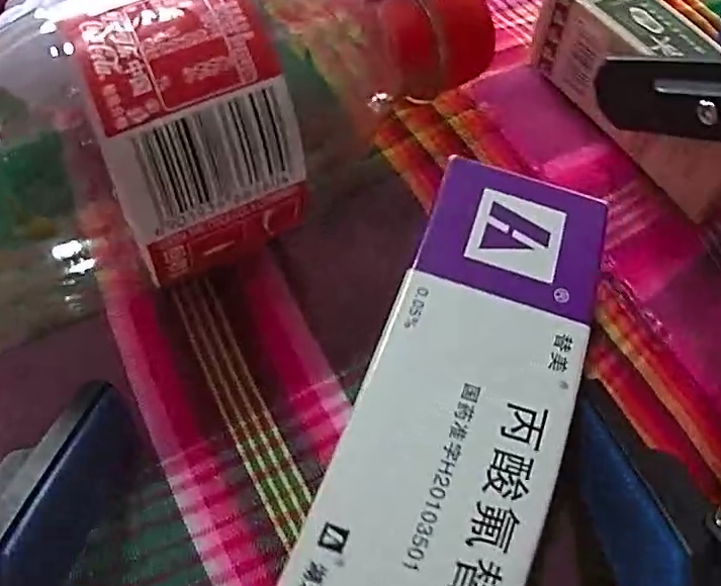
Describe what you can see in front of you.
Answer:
A clear plastic bottle with a red cap and a red and white barcode label lies on a brightly striped and checked cloth. Beside it is a white and purple box with Chinese writing, and part of another box with green and pinkish sides shows at the top right. Blue and black parts that look like my gripper reach in from the edges.
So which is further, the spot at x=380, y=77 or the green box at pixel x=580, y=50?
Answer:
the green box at pixel x=580, y=50
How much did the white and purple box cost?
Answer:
I can't tell what that box cost from the photo.
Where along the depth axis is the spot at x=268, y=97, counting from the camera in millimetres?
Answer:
97 millimetres
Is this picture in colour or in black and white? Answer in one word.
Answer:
Colour
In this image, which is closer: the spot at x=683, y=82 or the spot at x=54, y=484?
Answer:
the spot at x=54, y=484
